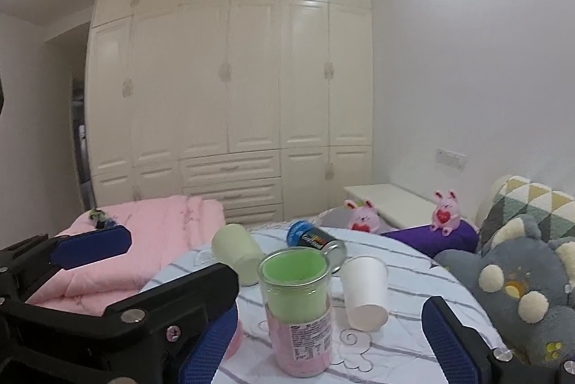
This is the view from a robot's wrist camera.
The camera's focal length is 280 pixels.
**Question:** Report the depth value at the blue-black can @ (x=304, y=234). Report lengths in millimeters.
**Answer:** 495

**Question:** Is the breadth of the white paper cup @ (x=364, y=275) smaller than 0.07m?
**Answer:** Yes

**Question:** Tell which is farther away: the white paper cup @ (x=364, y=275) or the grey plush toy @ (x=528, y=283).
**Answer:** grey plush toy

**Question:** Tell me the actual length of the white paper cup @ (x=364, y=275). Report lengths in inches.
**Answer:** 4.1

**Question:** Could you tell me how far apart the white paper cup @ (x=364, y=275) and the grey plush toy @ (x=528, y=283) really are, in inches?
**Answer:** 24.0

